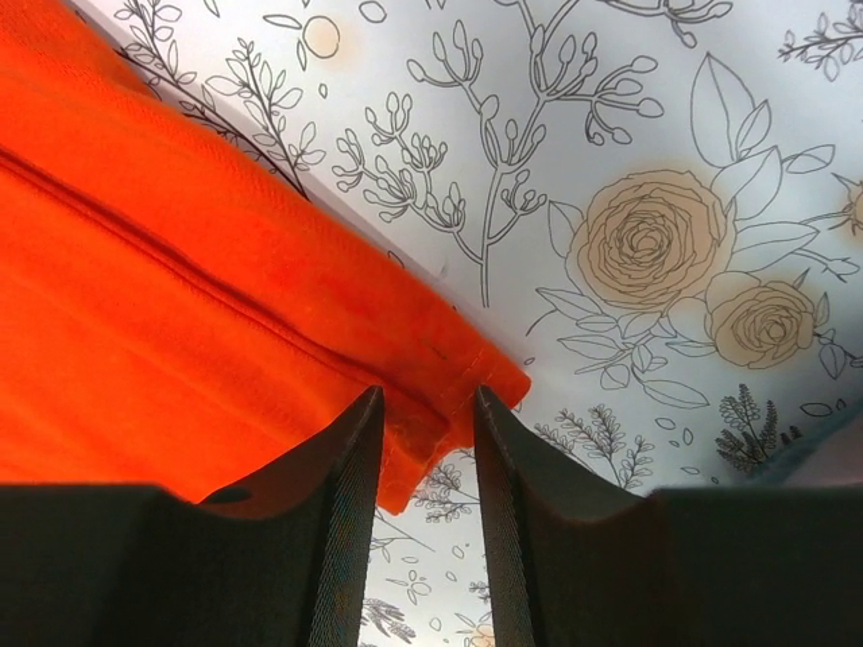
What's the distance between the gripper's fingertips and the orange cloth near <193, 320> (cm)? 7.4
